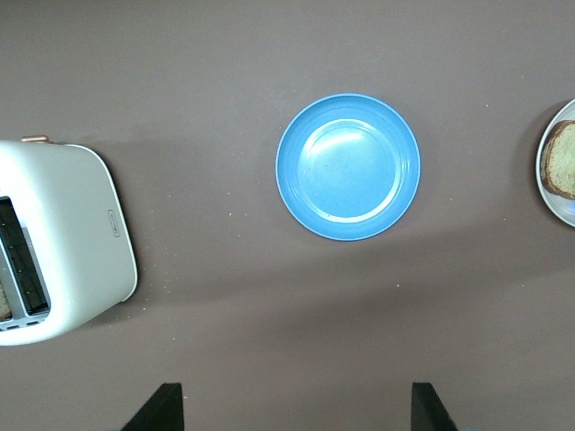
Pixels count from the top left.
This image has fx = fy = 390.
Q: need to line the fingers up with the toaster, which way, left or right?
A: left
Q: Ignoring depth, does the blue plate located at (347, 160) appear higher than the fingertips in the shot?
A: yes
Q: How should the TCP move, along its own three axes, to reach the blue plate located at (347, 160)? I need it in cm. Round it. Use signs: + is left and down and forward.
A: (-4, -15, +40)
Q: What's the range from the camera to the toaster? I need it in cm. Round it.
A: 42
